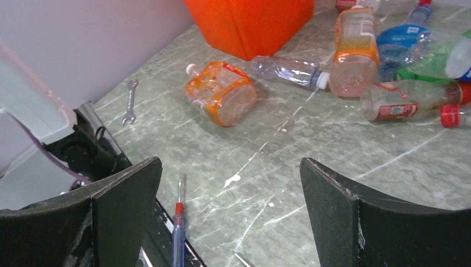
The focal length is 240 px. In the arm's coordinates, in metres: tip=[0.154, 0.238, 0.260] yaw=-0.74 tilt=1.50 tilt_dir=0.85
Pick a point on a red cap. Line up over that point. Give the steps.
Red cap: at (450, 110)
Where the gripper would land: (290, 245)
Gap right in the image ~ 0.262 m
Gap up in the image ~ 0.164 m
Image right, in the arm's axes = (cos(yaw), sin(yaw)) = (cos(-0.74), sin(-0.74)) = (0.738, -0.674)
Image up, in the arm's axes = (-sin(yaw), cos(yaw)) = (0.674, 0.738)
Move = gap right * image right + gap up * image up = 0.262 * (0.738, -0.674) + 0.164 * (0.674, 0.738) = (0.304, -0.056) m
New position = tip + move = (0.154, 0.238) + (0.304, -0.056) = (0.458, 0.182) m
Length of the move = sqrt(0.304**2 + (-0.056)**2) = 0.309 m
Lined up before moving (within 0.02 m)? 0.309 >= 0.02, so no
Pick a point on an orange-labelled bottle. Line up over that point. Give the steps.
Orange-labelled bottle: at (354, 72)
Where the gripper would land: (290, 245)
Gap right in the image ~ 0.142 m
Gap up in the image ~ 0.237 m
Image right, in the arm's axes = (cos(yaw), sin(yaw)) = (cos(-0.74), sin(-0.74)) = (0.738, -0.674)
Image up, in the arm's axes = (-sin(yaw), cos(yaw)) = (0.674, 0.738)
Move = gap right * image right + gap up * image up = 0.142 * (0.738, -0.674) + 0.237 * (0.674, 0.738) = (0.265, 0.079) m
New position = tip + move = (0.154, 0.238) + (0.265, 0.079) = (0.419, 0.317) m
Length of the move = sqrt(0.265**2 + 0.079**2) = 0.277 m
Lined up before moving (within 0.02 m)? 0.277 >= 0.02, so no
